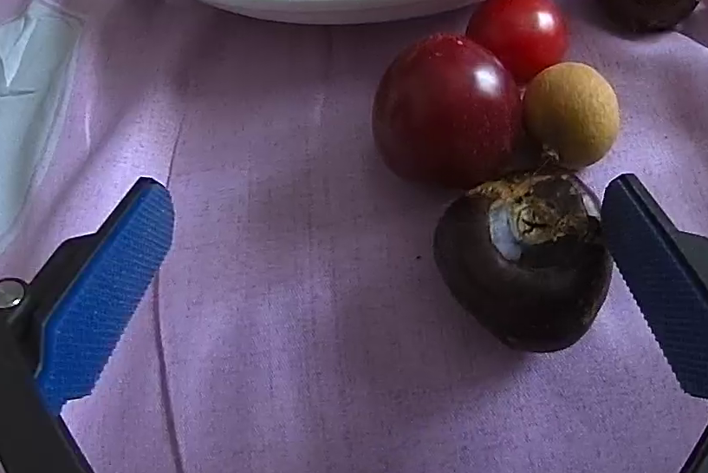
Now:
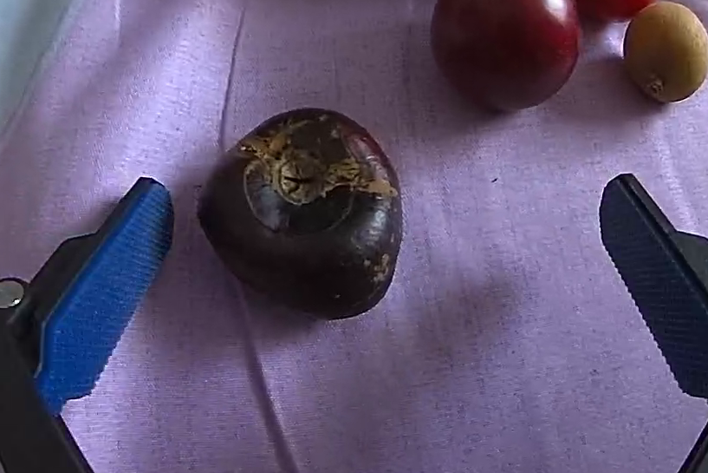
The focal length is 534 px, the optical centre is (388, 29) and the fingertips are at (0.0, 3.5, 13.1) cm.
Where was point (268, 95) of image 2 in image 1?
[195, 193]
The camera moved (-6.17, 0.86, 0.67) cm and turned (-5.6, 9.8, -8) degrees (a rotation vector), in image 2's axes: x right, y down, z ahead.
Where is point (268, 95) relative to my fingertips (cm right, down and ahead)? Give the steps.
In image 1: (195, 193)
Lens distortion: too large to triangulate
Depth: about 14.1 cm
Right of the camera = (x - centre x) * depth / focal length = (268 - 388) * 14.1 / 534 = -3.2 cm
Down from the camera = (y - centre y) * depth / focal length = (95 - 29) * 14.1 / 534 = 1.7 cm
From the fingertips = (right, down, depth) - fingertips = (-3.2, 1.7, 14.1) - (0.0, 3.5, 13.1) = (-3.2, -1.8, 1.0) cm
Between the fingers? maybe
